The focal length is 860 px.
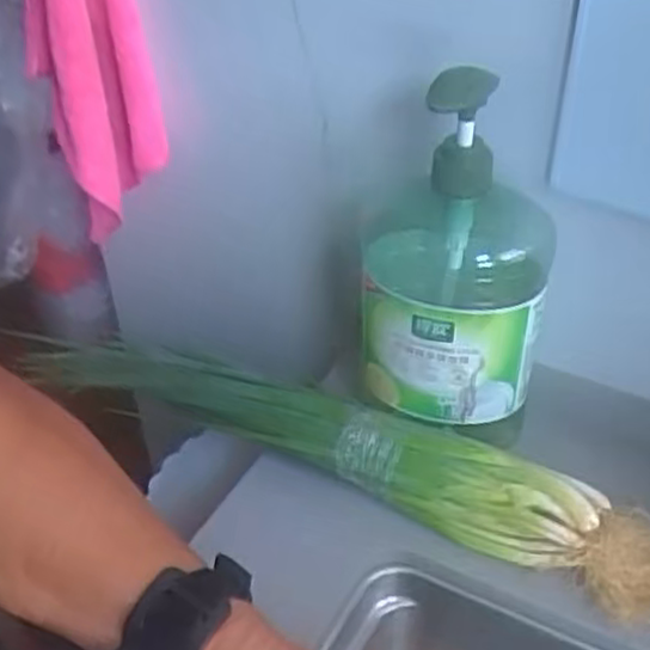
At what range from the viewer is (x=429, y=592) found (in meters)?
0.571

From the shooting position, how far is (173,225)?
886 mm

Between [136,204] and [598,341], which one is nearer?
[598,341]

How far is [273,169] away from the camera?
76.5 cm

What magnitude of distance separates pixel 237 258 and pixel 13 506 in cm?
47.0

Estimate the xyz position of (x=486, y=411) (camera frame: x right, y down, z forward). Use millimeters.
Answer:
(111, 60, 584)

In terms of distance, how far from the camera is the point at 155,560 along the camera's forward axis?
0.392 m

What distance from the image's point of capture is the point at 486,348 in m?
0.547

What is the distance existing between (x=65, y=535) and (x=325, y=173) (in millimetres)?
395

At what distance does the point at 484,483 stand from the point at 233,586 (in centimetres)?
21.3

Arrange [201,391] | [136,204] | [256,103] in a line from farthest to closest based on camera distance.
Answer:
[136,204]
[256,103]
[201,391]

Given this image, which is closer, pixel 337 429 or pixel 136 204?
pixel 337 429

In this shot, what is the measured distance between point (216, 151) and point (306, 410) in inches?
12.75

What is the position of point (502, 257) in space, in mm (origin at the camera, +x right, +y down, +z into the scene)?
(106, -40, 510)

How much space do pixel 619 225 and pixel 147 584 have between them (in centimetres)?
38.4

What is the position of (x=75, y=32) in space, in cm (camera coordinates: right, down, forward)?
(-18.5, -21.8, 66.9)

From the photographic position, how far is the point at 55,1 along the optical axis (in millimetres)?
656

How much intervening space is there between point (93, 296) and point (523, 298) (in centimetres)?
55.8

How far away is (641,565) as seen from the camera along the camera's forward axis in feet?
1.689

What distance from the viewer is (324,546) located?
589mm

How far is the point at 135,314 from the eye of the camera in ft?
3.082

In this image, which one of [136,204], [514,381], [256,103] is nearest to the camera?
[514,381]
